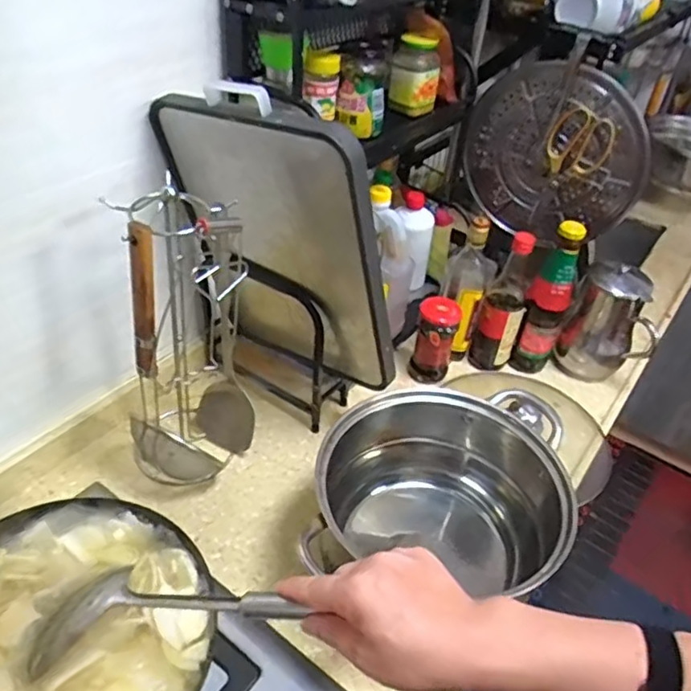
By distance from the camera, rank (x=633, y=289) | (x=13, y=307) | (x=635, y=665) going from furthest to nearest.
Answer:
(x=633, y=289), (x=13, y=307), (x=635, y=665)

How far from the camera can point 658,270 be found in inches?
60.78

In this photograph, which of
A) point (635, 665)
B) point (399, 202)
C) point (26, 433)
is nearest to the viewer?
point (635, 665)

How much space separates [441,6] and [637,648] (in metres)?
0.99

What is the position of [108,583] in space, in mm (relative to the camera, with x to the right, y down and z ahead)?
(-211, 212, 557)

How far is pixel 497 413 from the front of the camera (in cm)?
76.4

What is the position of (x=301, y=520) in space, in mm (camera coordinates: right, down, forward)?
(-59, 234, 837)

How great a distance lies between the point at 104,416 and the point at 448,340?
541 mm

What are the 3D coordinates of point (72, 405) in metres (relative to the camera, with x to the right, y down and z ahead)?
(-0.371, 0.081, 0.850)

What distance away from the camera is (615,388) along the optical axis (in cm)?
109.3

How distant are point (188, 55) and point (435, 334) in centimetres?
52.7

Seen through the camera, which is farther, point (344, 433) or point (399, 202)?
point (399, 202)

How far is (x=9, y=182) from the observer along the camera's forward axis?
666 millimetres

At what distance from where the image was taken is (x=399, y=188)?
3.721 ft

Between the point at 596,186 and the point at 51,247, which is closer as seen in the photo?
the point at 51,247

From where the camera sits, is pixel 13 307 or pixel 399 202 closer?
pixel 13 307

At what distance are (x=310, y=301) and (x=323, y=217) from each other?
12.0 centimetres

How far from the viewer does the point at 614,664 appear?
1.250 feet

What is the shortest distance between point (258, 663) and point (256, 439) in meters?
0.32

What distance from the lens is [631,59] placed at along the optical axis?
1.70m

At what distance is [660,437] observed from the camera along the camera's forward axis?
2.07m

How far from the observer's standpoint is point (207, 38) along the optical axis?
2.474 ft

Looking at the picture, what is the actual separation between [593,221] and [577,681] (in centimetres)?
94.2
